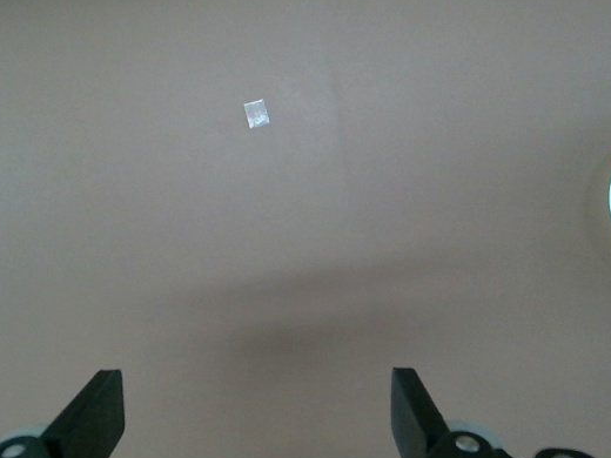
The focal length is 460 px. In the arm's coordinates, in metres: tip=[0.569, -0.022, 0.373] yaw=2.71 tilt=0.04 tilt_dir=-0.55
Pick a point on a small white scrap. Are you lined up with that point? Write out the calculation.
Small white scrap: at (256, 114)
Going straight down, the gripper lands at: (291, 232)
Error right in the picture ~ -0.039 m
Error up in the picture ~ 0.140 m
Picture right, in the arm's axes = (cos(yaw), sin(yaw)) = (cos(2.71), sin(2.71)) = (-0.908, 0.418)
Picture up, in the arm's axes = (-sin(yaw), cos(yaw)) = (-0.418, -0.908)
Move = error right * picture right + error up * picture up = -0.039 * (-0.908, 0.418) + 0.140 * (-0.418, -0.908) = (-0.023, -0.143) m
Target = tip + move = (0.569, -0.022) + (-0.023, -0.143) = (0.546, -0.165) m
Distance to move = sqrt((-0.023)**2 + (-0.143)**2) = 0.145 m
Lined up (within 0.02 m)? 0.145 >= 0.02, so no
